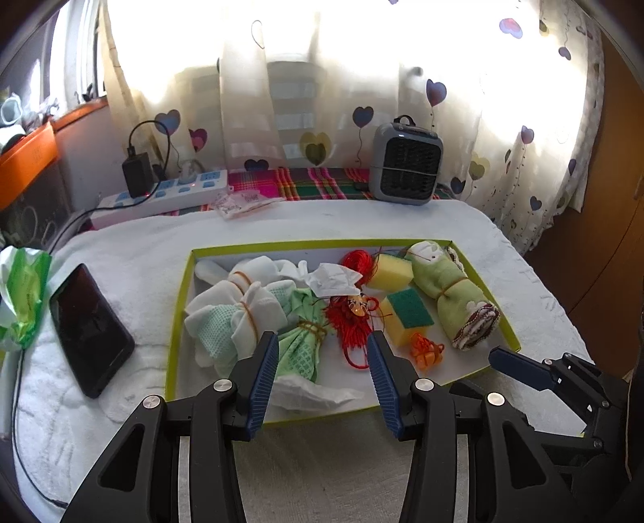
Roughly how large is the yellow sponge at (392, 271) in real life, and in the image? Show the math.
True span: about 3.3 cm
Opposite edges: (387, 291), (396, 257)
Apparent span = sqrt((396 - 387)^2 + (291 - 257)^2) = 35 px
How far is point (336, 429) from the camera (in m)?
0.148
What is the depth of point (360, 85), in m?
0.340
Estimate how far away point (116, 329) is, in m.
0.158
